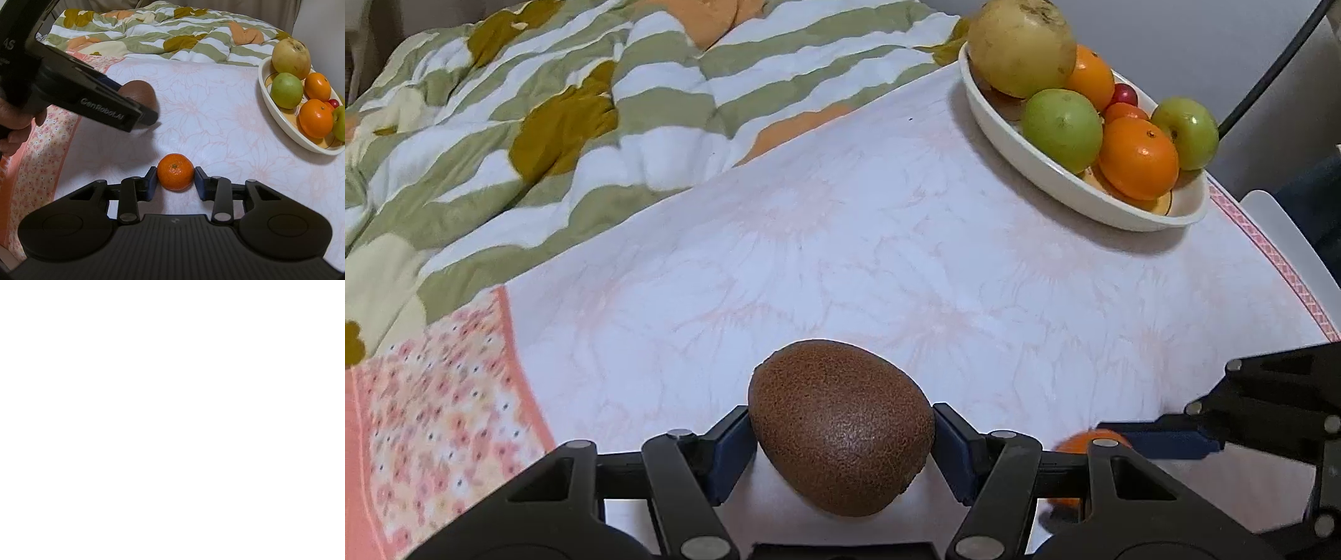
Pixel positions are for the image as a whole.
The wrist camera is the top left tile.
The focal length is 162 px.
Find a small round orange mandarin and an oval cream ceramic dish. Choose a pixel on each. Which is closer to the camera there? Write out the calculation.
Small round orange mandarin: at (175, 172), depth ~ 14.0 cm
Oval cream ceramic dish: at (280, 121), depth ~ 16.8 cm
Depths: 14.0 < 16.8
Closer: small round orange mandarin
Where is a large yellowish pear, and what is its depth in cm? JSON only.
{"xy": [291, 57], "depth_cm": 16.9}
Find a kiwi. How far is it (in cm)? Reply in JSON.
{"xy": [140, 91], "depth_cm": 17.7}
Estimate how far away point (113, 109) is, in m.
0.105
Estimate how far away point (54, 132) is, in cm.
20.2
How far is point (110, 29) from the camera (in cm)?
70.0
